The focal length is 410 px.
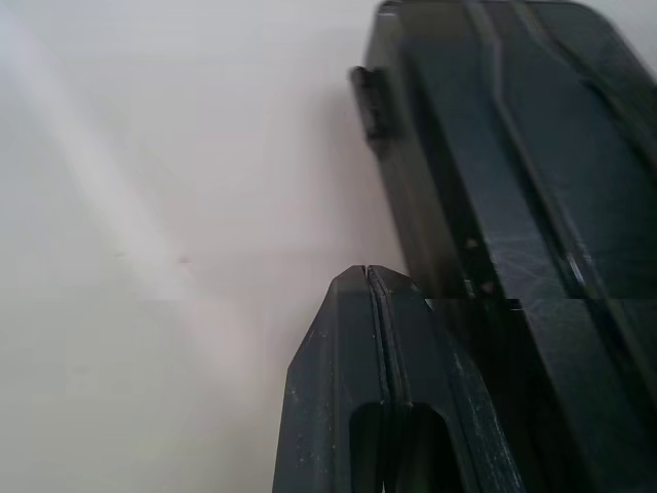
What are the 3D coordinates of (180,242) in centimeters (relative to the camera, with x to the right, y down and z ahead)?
(-3.9, -0.1, 10.6)

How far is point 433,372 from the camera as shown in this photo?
0.062 m

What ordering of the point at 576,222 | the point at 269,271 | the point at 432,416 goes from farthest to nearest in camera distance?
the point at 269,271
the point at 576,222
the point at 432,416

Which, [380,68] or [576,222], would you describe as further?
[380,68]

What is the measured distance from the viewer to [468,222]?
0.079 meters

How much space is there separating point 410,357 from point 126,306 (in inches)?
2.81

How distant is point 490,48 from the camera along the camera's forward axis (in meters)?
0.103

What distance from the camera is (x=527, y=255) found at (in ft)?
0.245

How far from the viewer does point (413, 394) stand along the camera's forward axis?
5.8cm

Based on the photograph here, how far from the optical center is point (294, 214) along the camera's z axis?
4.46 inches

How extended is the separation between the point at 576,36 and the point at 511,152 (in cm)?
5.3

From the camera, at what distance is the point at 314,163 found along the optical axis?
0.396 ft

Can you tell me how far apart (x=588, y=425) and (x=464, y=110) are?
6.6cm

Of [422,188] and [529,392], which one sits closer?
[529,392]

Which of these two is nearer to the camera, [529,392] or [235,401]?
[529,392]

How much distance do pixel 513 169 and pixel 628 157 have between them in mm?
30

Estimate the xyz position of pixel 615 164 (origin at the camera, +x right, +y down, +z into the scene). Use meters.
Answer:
(0.064, -0.019, 0.089)

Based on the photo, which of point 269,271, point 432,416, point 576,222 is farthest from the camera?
point 269,271

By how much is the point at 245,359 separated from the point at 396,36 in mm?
92

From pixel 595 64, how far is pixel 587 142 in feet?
0.099

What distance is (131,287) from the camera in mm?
101

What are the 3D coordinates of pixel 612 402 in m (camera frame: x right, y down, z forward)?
(0.045, 0.024, 0.063)

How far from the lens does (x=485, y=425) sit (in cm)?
5.7
